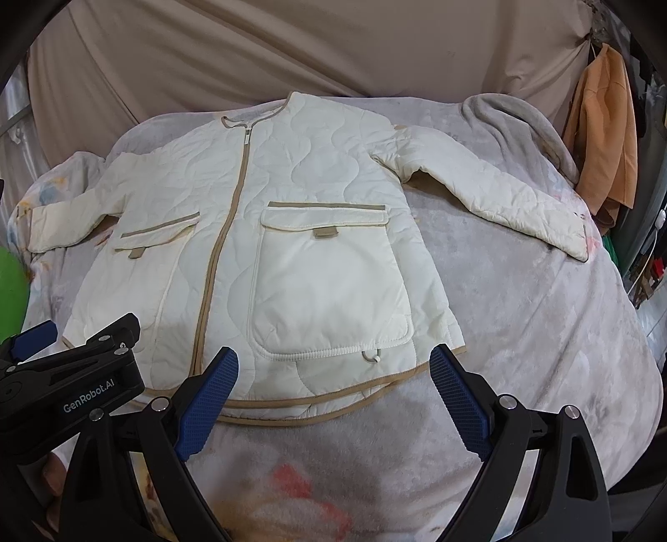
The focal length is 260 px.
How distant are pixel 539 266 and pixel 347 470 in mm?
365

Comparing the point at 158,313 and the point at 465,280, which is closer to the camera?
the point at 158,313

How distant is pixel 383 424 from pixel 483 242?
0.275 m

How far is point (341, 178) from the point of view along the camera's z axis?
36.2cm

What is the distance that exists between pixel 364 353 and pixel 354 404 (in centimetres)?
4.6

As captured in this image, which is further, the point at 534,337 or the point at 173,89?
the point at 173,89

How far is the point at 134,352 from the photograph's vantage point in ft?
0.696

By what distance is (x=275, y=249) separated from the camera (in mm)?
281

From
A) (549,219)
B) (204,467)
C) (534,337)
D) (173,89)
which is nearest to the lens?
(204,467)

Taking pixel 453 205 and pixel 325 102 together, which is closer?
pixel 453 205

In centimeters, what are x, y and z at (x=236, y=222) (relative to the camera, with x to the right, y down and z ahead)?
(-13.2, -7.6, 32.2)

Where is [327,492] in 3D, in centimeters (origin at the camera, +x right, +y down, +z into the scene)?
(-0.7, 17.9, 16.3)

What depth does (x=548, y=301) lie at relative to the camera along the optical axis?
26.1 centimetres

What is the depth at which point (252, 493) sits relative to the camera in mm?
159

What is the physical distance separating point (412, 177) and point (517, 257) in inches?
8.41

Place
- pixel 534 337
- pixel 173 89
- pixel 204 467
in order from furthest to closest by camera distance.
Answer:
pixel 173 89, pixel 534 337, pixel 204 467

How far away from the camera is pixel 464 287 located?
28.1 cm

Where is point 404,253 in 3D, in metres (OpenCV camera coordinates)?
(0.076, -0.029, 0.278)

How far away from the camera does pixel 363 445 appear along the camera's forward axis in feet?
0.613

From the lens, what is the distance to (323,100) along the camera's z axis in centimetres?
44.1

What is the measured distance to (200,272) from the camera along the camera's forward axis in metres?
0.269

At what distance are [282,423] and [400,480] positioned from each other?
115 mm

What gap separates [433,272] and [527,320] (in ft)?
0.470
